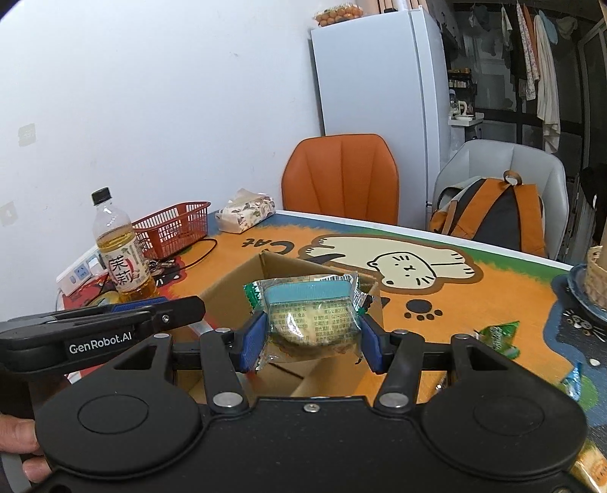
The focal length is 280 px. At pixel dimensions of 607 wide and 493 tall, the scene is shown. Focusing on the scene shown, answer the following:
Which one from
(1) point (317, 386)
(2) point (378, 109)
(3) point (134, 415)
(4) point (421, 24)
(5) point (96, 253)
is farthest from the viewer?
(2) point (378, 109)

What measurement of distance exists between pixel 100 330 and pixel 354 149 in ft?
3.741

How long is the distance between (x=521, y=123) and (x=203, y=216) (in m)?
3.142

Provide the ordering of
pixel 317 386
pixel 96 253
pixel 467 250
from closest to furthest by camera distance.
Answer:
pixel 317 386 → pixel 467 250 → pixel 96 253

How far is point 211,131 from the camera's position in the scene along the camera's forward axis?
846 mm

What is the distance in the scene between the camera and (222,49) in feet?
2.541

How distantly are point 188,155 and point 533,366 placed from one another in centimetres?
96.6

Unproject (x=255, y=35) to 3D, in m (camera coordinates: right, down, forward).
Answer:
(-0.217, -0.832, 0.853)

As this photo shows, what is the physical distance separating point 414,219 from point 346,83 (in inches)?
26.08

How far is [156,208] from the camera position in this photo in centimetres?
75.5

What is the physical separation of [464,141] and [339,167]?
103.9 cm

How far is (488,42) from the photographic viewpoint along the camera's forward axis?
82.10 inches

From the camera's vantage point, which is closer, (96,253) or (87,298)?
(87,298)

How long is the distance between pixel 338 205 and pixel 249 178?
0.388m

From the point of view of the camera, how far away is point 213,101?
818 mm

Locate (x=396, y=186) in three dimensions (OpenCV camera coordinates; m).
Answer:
(0.324, -0.244, 1.028)

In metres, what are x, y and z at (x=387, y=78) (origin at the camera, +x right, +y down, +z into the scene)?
(0.307, -0.689, 0.960)

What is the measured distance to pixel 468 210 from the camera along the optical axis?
70.8cm

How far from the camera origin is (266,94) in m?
0.978

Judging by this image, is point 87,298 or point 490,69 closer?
point 87,298

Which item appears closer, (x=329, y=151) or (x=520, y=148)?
(x=520, y=148)

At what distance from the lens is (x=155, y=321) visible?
0.416 feet

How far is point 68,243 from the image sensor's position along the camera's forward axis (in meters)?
0.540
